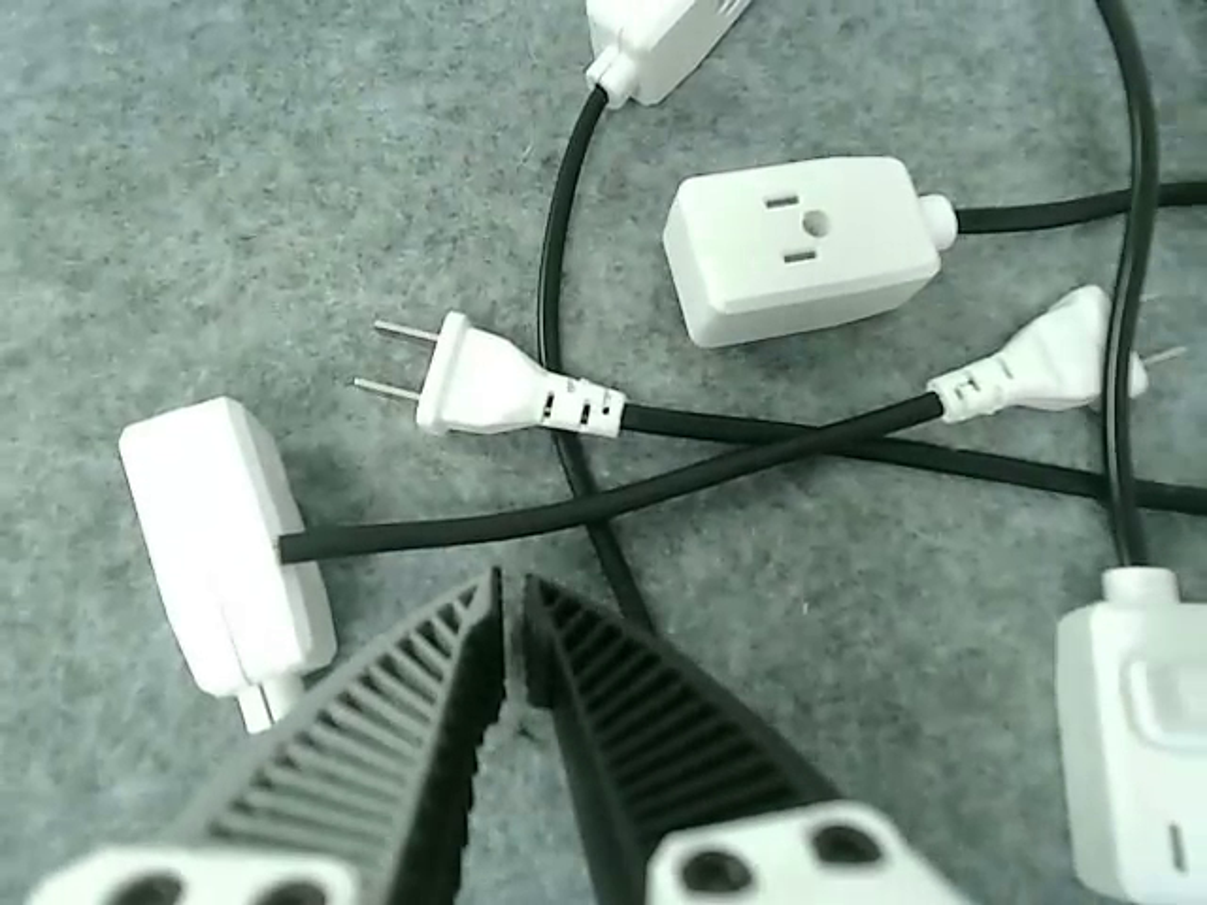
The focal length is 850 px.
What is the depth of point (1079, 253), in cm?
18.7
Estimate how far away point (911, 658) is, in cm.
16.4
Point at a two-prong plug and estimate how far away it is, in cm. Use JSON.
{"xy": [483, 387], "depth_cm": 16.6}
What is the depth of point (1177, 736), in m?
0.140
